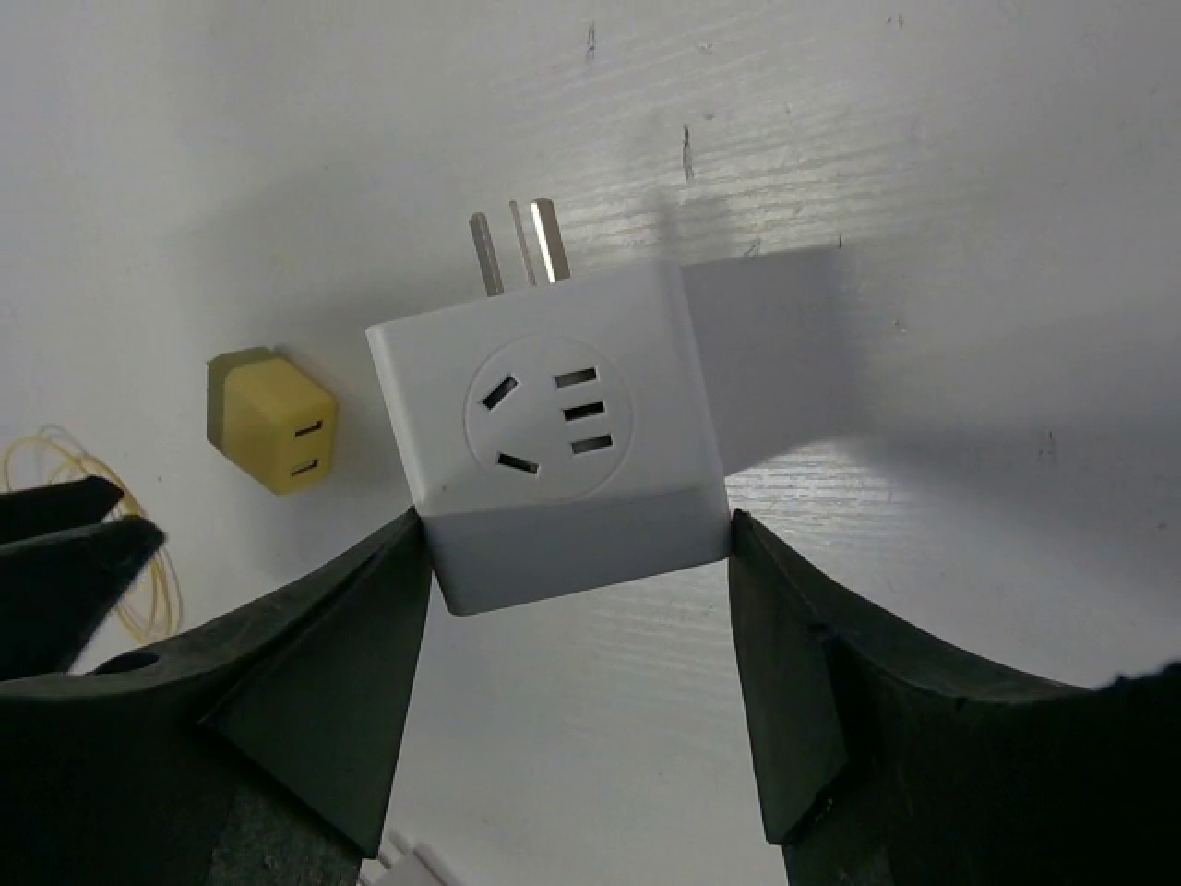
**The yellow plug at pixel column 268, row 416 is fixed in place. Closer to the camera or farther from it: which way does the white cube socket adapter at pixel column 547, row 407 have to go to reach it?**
farther

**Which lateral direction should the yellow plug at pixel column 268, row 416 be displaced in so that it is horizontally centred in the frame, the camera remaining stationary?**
right

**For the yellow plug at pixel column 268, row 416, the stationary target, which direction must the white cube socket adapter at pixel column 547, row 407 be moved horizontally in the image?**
left

